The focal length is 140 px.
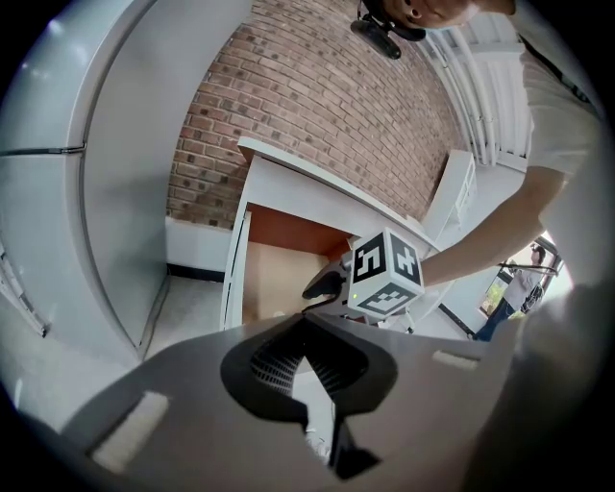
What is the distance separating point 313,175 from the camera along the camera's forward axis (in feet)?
0.711

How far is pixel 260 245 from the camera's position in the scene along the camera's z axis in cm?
37.8

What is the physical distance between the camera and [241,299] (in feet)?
0.588

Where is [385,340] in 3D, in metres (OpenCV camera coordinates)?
(0.043, 0.050, 0.063)

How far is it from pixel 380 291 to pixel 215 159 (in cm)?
82.9

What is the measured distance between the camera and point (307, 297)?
292 millimetres

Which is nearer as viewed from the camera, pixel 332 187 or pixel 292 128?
pixel 332 187

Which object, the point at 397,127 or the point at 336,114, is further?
the point at 397,127

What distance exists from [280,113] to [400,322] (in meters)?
1.911

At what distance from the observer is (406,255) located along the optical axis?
149mm

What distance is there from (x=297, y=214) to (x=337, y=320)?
0.758ft

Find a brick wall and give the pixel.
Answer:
(316, 106)

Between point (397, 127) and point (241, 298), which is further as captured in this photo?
point (397, 127)

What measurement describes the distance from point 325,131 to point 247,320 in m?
0.946

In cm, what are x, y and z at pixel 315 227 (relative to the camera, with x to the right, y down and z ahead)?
(2.7, -4.9, 37.2)

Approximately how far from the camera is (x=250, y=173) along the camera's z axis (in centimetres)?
21.8

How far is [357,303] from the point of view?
0.152 m

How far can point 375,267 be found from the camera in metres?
0.144
